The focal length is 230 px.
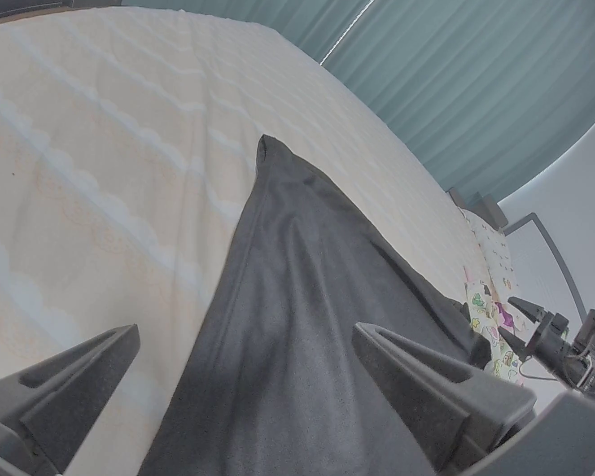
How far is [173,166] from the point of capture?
0.173 metres

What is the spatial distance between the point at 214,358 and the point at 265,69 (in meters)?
0.556

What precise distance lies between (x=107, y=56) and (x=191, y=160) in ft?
0.666

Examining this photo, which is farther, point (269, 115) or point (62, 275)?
point (269, 115)

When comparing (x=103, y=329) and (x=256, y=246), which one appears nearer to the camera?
(x=103, y=329)

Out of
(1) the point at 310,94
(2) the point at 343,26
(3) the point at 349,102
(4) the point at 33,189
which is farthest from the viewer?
(2) the point at 343,26

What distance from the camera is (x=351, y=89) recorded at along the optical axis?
51.96 inches

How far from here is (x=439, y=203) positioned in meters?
0.972

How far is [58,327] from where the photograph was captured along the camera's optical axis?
7.7 cm

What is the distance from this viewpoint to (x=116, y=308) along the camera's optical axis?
0.104 meters

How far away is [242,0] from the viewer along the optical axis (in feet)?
3.274

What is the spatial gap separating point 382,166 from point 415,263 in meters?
0.281

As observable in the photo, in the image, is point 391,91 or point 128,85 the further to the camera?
point 391,91

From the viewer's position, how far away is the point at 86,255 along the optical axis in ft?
0.333

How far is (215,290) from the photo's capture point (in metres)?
0.153

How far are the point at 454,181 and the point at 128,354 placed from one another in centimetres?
207.3

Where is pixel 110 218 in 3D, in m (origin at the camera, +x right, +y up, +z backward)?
(-0.120, 0.011, -0.120)

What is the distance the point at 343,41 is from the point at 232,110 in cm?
136.0

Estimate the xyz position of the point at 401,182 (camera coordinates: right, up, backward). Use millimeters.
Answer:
(302, 151, -648)

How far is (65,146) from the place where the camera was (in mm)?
110

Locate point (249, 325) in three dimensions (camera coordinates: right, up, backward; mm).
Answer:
(-30, -59, -152)

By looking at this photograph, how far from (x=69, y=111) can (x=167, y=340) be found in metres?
0.205

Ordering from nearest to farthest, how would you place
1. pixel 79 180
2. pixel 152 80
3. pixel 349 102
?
pixel 79 180 → pixel 152 80 → pixel 349 102
